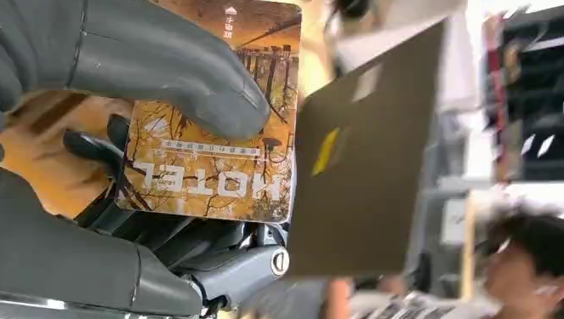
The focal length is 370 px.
Check: the point at (327, 245) nearer than 30cm to camera? Write 1 for yes and 0 for no. -> 0
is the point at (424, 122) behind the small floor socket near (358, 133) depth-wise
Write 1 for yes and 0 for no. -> There isn't a small floor socket in this view.
